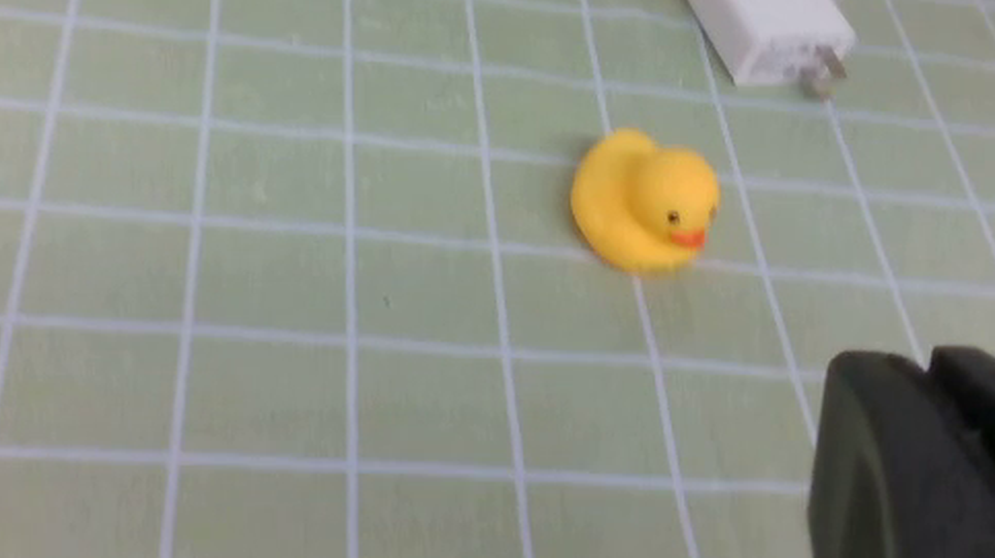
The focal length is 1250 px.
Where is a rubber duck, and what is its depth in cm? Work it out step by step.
Pixel: (645, 204)
Opposite edges: (619, 267), (662, 146)
Size in the image = sqrt((662 - 619)^2 + (267 - 146)^2) = 128 px
Physical size: about 4.1 cm
Distance from the camera = focal length * physical size / size in the image = 1250 * 4.1 / 128 = 40.0 cm
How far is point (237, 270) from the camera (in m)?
0.368
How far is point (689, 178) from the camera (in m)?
0.384
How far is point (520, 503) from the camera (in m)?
0.343
